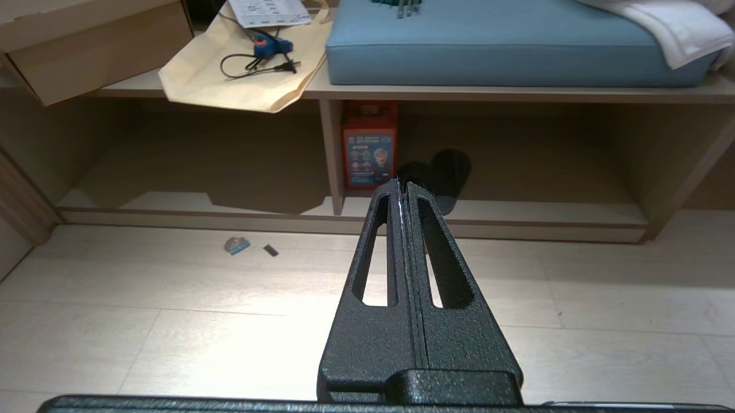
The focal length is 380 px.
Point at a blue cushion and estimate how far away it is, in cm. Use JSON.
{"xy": [475, 42], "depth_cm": 69.3}
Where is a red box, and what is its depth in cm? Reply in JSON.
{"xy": [371, 115], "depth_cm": 98.1}
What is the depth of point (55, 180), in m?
1.041
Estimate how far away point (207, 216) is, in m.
1.027
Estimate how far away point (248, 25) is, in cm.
90.1
